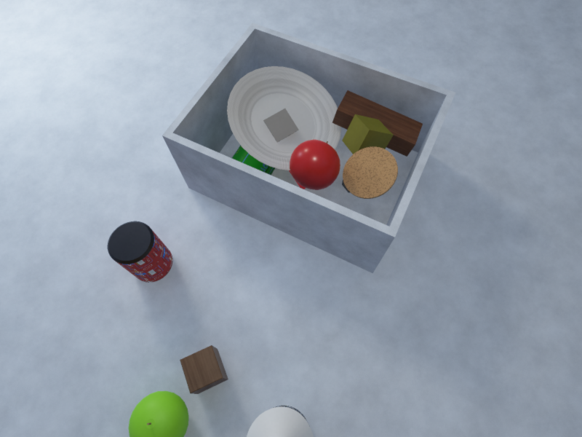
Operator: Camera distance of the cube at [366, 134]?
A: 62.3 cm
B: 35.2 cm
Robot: A
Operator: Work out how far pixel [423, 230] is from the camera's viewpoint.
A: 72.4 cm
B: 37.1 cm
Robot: A
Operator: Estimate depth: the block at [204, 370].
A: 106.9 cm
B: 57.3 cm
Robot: B
